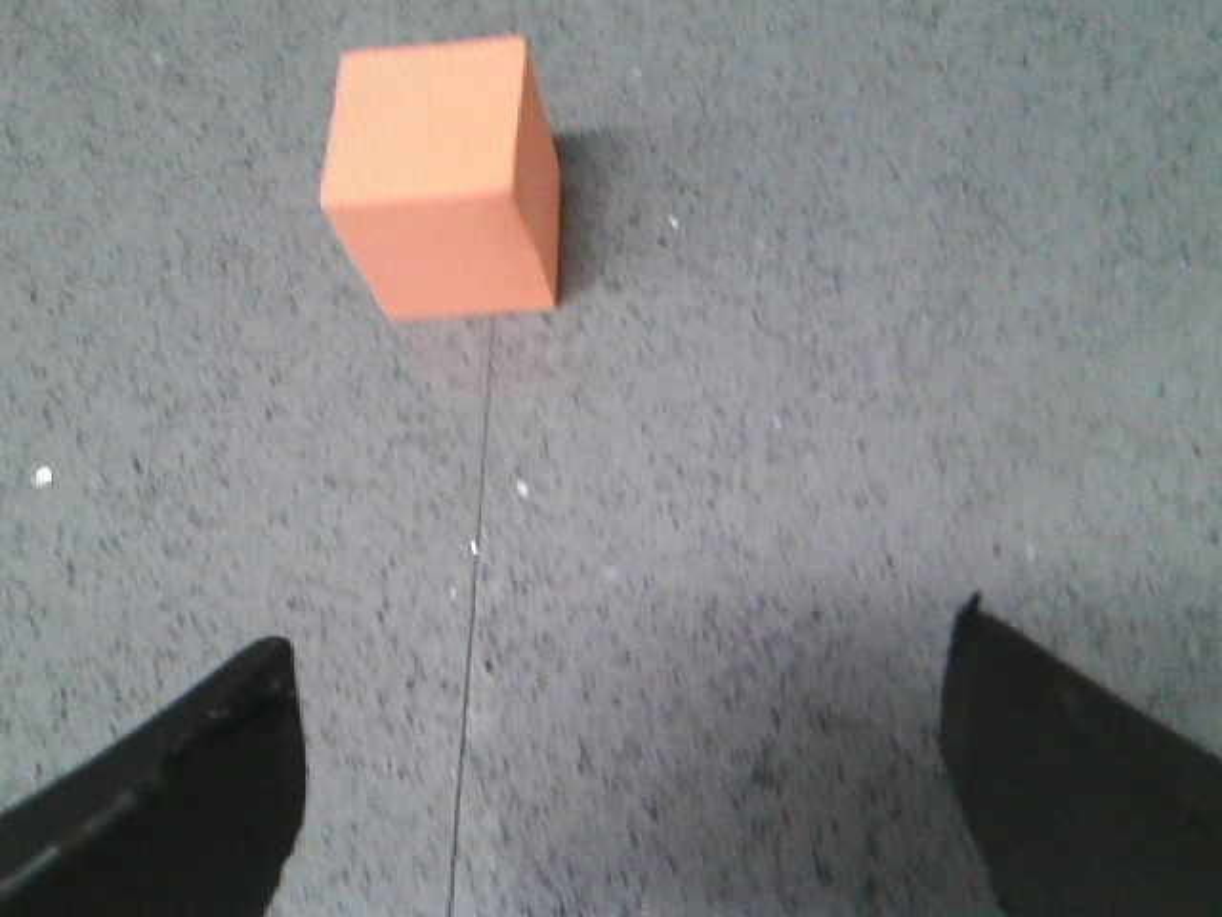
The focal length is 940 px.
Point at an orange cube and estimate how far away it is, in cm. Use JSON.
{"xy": [443, 167], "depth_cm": 28.1}
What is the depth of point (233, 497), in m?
0.311
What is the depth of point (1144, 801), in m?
0.075
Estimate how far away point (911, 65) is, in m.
0.358
